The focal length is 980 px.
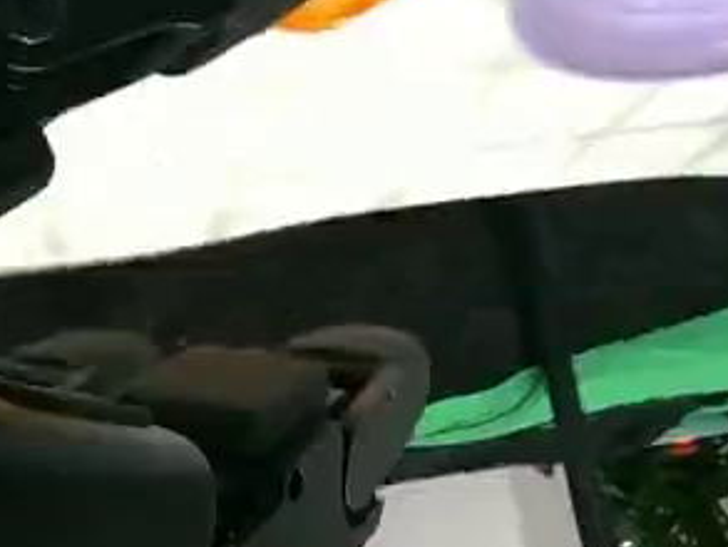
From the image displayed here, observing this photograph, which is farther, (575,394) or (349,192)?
(575,394)

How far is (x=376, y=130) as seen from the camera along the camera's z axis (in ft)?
1.384

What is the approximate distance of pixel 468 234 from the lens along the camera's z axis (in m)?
0.838

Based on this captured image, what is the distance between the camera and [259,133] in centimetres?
39.7

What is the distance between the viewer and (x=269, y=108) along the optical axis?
1.221ft

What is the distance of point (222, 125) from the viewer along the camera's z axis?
380 mm

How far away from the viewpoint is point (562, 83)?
410mm

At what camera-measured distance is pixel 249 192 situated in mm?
474

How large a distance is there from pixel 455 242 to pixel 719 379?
315 millimetres

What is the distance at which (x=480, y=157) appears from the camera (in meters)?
0.489

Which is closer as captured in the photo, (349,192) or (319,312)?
(349,192)

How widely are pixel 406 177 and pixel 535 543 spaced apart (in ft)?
7.653

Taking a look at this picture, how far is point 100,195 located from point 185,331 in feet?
1.102

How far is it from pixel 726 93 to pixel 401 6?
0.217 m

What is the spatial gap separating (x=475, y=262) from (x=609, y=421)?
0.554 metres

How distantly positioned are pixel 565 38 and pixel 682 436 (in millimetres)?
1384

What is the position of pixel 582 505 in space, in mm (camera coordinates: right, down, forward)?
(166, 179, 796)

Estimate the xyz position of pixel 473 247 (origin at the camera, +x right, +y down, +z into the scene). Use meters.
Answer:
(0.089, -0.023, 0.836)

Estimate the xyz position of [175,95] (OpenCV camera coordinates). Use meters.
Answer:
(-0.068, -0.064, 0.344)

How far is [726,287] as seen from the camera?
897 millimetres
